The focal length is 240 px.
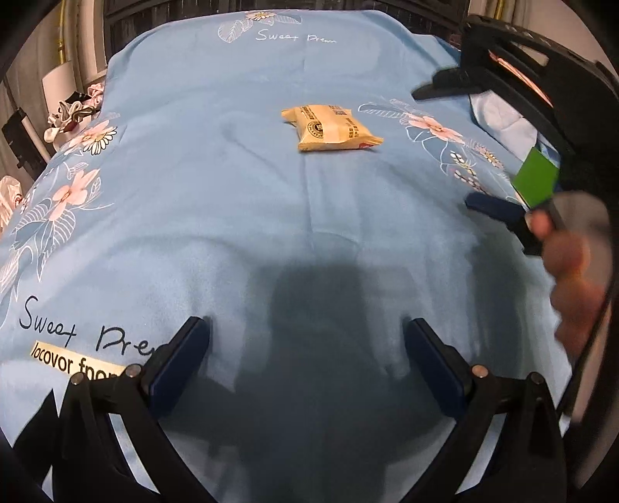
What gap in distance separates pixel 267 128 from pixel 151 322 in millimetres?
223

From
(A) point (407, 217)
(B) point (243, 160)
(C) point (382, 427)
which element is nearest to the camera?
(C) point (382, 427)

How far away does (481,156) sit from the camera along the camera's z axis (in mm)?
275

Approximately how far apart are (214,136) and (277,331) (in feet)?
0.702

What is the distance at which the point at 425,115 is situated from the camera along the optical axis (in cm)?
34.6

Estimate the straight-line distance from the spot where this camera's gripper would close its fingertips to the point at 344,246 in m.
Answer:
0.045

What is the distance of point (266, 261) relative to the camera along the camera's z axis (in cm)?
12.8

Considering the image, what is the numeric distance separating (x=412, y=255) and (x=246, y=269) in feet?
0.329

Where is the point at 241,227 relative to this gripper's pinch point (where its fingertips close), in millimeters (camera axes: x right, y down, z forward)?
(-42, -51, 12)

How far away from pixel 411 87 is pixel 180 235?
22.48 inches

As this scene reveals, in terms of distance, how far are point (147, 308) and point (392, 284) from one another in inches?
5.30

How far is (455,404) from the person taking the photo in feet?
0.183

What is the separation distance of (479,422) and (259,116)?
324mm

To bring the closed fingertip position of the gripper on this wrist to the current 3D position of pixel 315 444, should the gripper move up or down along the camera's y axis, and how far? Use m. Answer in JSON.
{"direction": "down", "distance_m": 0.044}

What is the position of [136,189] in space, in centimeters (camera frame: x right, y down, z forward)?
(-14.9, -5.4, 15.8)

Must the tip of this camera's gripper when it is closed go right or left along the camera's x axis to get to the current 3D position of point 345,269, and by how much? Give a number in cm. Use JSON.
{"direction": "right", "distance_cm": 2.0}

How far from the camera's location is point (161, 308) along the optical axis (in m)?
0.103

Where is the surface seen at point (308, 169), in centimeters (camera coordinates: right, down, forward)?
(-0.1, -6.9, 18.8)

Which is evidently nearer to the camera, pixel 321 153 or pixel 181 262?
pixel 181 262

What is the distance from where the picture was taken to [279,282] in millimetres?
121

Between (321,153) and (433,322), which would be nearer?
(433,322)

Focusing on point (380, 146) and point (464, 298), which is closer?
point (464, 298)

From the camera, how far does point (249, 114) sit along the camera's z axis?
0.257 metres

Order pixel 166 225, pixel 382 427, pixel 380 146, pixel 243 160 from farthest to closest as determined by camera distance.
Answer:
pixel 380 146 > pixel 243 160 > pixel 166 225 > pixel 382 427

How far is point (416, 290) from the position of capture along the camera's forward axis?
4.89 inches

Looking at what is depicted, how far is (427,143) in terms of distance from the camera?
259 mm

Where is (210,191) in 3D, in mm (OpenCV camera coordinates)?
(-74, -45, 161)
